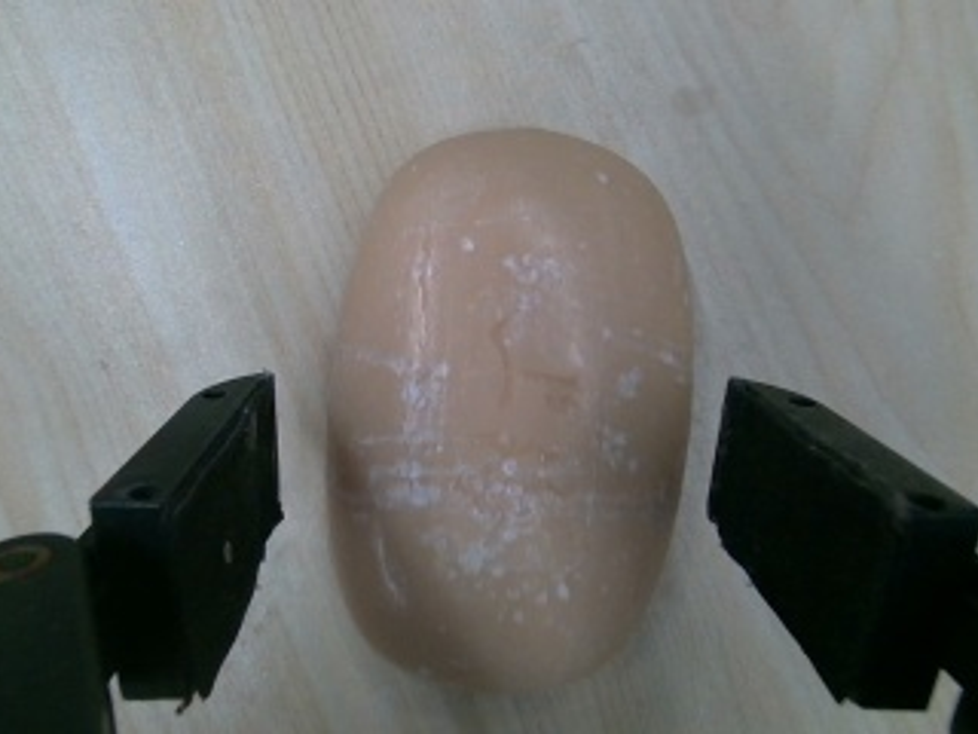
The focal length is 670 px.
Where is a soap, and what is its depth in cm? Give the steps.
Position in the image: (508, 371)
Edge pixels: (497, 690), (519, 131)
Apparent span = √((519 − 497)² + (690 − 131)²) = 559 px
True span ≈ 9.0 cm
Depth = focal length × true span ÷ apparent span = 670 × 9.0 ÷ 559 = 10.8 cm
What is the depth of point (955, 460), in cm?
12.8
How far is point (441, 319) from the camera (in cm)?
9.9
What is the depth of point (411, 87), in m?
0.123
